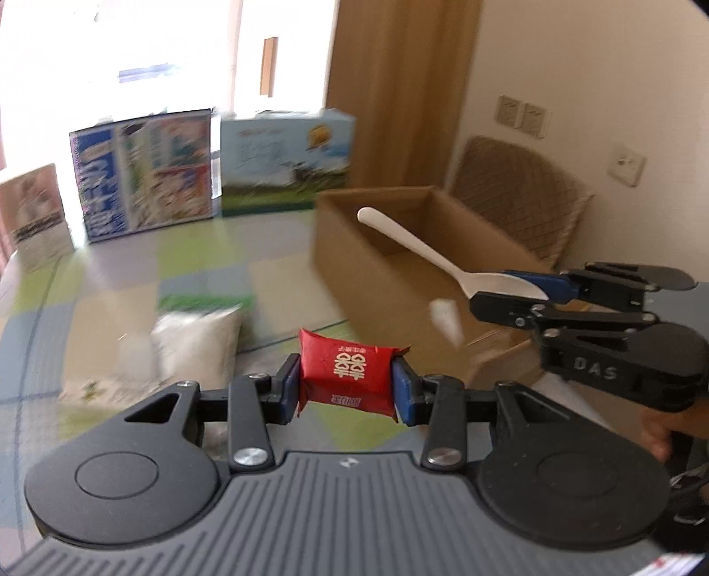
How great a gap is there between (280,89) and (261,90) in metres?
0.102

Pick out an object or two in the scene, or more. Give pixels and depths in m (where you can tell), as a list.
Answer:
- open cardboard box (355, 262): 0.376 m
- spoon (439, 262)
- wicker chair (519, 200): 0.781 m
- small red packet (348, 379): 0.130 m
- checked tablecloth (133, 288): 0.419 m

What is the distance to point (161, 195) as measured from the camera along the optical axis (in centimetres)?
51.8

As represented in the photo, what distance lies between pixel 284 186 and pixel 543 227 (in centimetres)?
63.0

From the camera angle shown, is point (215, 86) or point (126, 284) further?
point (215, 86)

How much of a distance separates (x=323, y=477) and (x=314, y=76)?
825mm

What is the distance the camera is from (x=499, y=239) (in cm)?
42.2

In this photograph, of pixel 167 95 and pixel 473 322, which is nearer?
pixel 473 322

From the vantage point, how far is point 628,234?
58.5 cm

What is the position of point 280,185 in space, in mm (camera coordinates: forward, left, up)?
(622, 132, 189)

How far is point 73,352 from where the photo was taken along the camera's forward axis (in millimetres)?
304

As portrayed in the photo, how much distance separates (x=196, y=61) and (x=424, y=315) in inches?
64.42

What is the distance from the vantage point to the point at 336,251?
41.5 cm

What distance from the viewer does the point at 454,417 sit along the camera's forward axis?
0.243 ft

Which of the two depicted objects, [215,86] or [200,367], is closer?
[200,367]

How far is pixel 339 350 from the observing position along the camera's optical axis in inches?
5.44

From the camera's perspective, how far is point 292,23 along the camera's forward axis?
71.4 centimetres

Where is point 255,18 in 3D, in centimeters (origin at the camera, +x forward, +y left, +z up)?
(92.6, 35.1, 100.1)
